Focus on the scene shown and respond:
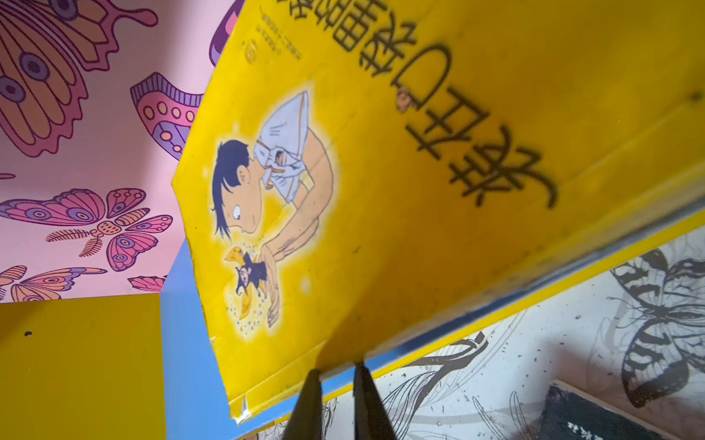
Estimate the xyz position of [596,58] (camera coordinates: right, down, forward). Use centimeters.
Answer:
(4.6, -2.9, 5.7)

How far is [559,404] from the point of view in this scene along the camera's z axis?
0.165 meters

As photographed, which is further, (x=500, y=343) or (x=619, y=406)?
(x=500, y=343)

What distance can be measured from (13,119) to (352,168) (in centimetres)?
40.3

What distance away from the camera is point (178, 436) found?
0.287 metres

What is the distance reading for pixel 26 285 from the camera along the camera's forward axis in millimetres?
480

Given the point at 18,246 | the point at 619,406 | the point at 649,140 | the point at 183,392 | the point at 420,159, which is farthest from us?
the point at 18,246

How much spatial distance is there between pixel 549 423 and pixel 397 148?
0.593ft

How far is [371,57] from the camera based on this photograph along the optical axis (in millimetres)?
87

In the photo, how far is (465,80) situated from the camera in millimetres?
71

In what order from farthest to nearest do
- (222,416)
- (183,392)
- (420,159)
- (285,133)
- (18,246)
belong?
(18,246) > (183,392) > (222,416) > (285,133) > (420,159)

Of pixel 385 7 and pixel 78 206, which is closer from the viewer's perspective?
pixel 385 7

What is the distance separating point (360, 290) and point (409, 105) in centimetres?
5.2

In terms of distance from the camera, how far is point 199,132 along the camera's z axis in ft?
0.539

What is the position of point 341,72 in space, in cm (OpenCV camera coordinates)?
(-0.4, -4.6, 9.5)

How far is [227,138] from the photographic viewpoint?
0.144 metres

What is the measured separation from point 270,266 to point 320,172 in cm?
4.4

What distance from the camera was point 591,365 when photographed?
0.179 meters

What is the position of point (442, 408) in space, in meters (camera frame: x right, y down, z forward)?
(0.074, 0.146, 0.238)

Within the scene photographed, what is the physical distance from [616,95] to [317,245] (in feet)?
0.263

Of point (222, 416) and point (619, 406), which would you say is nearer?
point (619, 406)

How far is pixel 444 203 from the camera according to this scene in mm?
72

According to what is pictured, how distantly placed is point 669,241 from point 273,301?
0.207m
